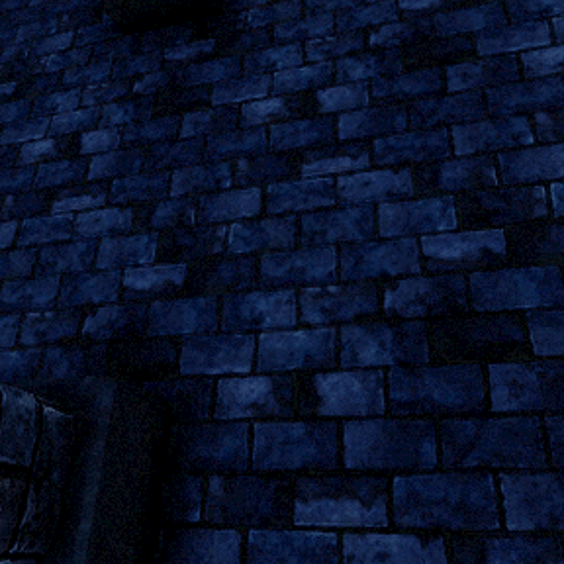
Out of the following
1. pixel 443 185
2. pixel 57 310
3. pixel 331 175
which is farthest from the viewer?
pixel 57 310

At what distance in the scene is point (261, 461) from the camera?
271cm

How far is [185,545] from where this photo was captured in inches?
106

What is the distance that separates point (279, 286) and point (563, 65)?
1.72m

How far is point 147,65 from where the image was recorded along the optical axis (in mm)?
3795

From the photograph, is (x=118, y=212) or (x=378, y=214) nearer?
(x=378, y=214)

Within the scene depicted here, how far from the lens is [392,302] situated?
275cm

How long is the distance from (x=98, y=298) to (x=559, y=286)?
84.6 inches

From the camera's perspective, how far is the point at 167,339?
3047mm

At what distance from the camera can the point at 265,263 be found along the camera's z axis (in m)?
3.02

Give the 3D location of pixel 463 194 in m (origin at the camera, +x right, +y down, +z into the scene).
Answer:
(0.82, -0.41, 2.80)

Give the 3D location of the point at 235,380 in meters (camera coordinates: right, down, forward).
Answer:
(-0.20, 0.39, 2.86)

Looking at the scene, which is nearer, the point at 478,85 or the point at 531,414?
the point at 531,414

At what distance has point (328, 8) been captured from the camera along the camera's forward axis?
11.4ft

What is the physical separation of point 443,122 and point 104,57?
2322 millimetres

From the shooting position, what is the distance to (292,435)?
2.70 metres

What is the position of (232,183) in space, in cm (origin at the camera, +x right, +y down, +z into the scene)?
(-26, -53, 325)

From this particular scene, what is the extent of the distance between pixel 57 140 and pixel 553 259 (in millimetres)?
2890

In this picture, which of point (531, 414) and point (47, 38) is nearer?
point (531, 414)

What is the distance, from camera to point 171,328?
3.06 meters

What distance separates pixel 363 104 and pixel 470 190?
2.47 ft

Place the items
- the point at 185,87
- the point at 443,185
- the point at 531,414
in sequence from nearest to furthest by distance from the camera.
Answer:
1. the point at 531,414
2. the point at 443,185
3. the point at 185,87

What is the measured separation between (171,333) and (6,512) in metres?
1.10
